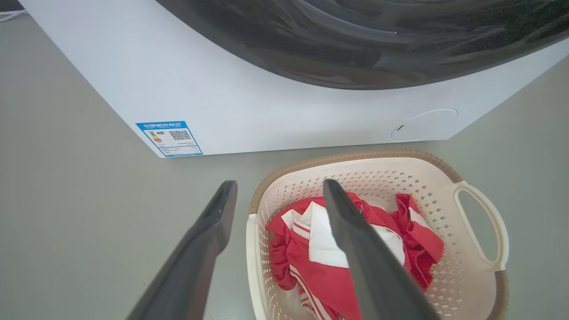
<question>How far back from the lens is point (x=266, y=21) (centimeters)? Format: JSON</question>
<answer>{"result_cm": 15.9}</answer>
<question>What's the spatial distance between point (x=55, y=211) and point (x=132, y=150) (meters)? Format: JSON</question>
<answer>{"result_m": 0.163}</answer>
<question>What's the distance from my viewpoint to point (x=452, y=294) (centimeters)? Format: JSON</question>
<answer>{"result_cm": 29.0}</answer>
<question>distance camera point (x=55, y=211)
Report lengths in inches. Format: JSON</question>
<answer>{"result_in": 14.4}</answer>
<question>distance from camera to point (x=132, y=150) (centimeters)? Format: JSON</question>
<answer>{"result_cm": 42.2}</answer>
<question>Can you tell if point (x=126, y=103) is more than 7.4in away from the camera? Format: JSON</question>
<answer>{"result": true}</answer>
